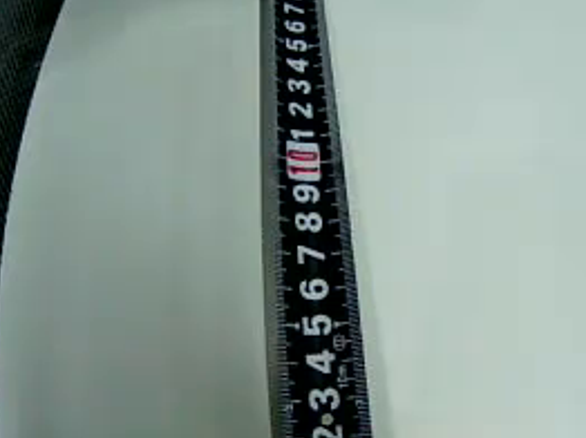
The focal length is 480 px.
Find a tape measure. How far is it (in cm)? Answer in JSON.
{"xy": [316, 334], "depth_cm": 12.7}
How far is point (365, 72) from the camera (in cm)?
16.2
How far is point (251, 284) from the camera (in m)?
0.143
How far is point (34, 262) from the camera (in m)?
0.150
